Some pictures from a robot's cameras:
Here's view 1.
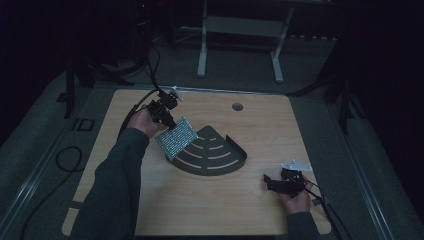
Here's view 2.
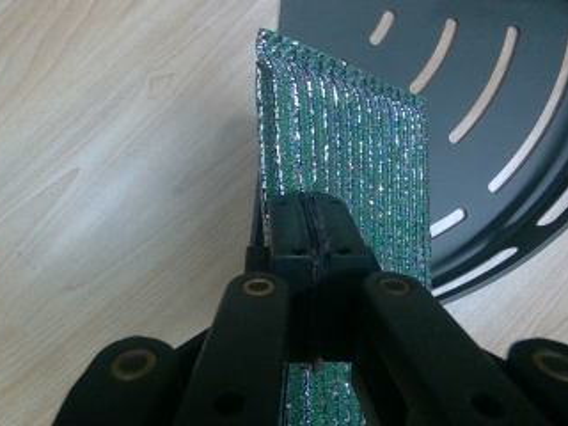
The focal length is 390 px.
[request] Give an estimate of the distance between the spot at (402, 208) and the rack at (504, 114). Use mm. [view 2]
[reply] 135 millimeters
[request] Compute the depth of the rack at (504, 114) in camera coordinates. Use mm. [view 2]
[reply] 251 millimeters
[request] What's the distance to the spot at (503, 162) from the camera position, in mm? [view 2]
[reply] 250 millimeters
